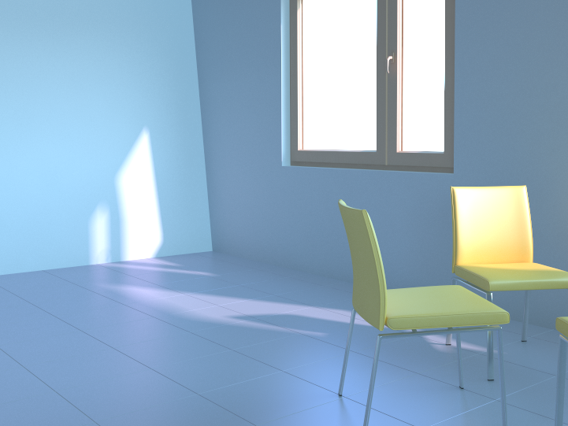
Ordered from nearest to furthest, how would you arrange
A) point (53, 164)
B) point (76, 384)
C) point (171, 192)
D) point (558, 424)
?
1. point (558, 424)
2. point (76, 384)
3. point (53, 164)
4. point (171, 192)

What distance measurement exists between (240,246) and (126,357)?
2423 mm

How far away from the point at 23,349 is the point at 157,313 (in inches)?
30.6

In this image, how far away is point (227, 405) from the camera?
2427 millimetres

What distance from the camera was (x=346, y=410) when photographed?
2.38m

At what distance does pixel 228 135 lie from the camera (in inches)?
211

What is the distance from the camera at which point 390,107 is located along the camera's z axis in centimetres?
410

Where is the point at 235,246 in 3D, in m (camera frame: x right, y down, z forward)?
(-0.38, 0.25, 5.39)

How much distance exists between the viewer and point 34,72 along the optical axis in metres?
4.83

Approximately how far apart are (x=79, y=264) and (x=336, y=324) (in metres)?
2.35

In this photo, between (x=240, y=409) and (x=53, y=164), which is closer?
(x=240, y=409)

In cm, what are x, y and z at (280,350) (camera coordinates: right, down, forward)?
(-1, 59, 305)

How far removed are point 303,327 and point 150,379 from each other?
3.08 ft

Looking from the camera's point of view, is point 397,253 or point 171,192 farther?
point 171,192

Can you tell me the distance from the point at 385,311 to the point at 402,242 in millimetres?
1941

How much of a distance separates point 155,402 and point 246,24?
10.9ft

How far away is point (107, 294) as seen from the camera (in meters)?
4.12

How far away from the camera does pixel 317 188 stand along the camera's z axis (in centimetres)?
459

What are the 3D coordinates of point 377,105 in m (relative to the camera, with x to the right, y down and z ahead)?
(0.56, -0.65, 4.18)

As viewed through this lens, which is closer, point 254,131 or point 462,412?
point 462,412

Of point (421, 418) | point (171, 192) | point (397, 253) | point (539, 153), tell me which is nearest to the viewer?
point (421, 418)

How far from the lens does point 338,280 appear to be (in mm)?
4478

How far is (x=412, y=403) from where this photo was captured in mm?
2441
